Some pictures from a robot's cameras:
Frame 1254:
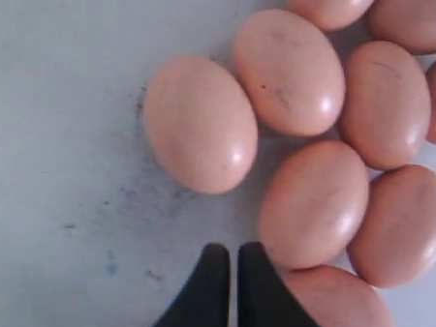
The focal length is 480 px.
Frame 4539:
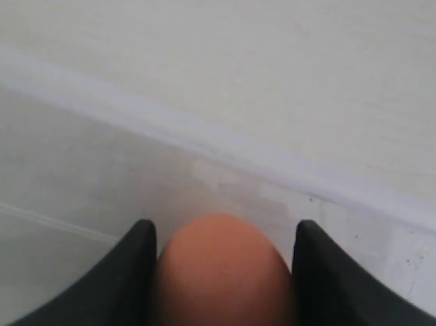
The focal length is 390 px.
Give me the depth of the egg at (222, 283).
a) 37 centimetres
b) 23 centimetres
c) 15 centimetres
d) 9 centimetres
d
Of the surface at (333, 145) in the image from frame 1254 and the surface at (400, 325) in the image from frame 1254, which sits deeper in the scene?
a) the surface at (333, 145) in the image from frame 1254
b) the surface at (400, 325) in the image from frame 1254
b
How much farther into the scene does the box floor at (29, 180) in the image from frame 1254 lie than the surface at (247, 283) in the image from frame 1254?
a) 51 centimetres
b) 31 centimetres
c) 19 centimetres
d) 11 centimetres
d
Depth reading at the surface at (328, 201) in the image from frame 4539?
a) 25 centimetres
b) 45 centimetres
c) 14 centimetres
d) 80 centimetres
c
